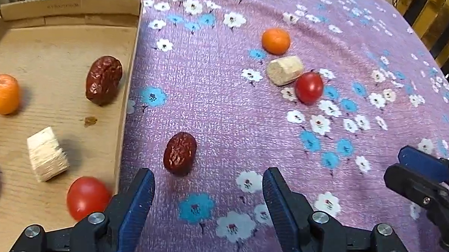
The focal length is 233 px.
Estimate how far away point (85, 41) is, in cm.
21.9
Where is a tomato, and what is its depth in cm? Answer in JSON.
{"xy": [309, 88], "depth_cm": 20.6}
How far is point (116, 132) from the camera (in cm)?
16.9
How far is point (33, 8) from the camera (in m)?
0.202
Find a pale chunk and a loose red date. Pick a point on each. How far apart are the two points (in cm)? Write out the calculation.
Pale chunk: pixel (285, 71), depth ≈ 21.2 cm
Loose red date: pixel (179, 154), depth ≈ 15.4 cm
Gap across the image ≈ 11.5 cm
Depth gap = 21.2 - 15.4 = 5.8 cm
Total distance = sqrt(gap across the image^2 + depth gap^2) = sqrt(11.5^2 + 5.8^2) = 12.9 cm
